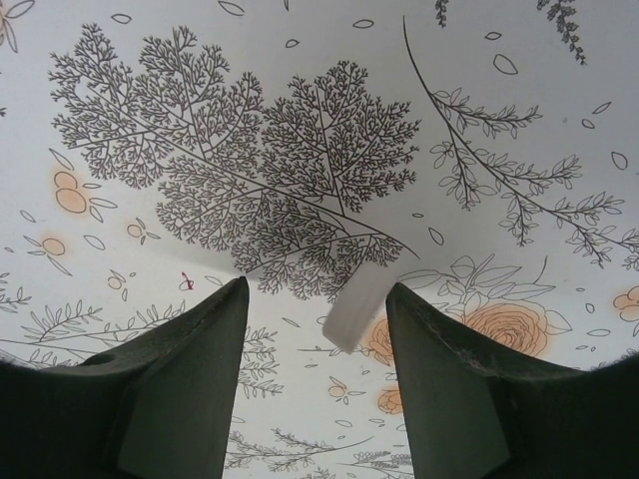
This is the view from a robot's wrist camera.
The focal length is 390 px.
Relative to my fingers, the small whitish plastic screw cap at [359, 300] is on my right.
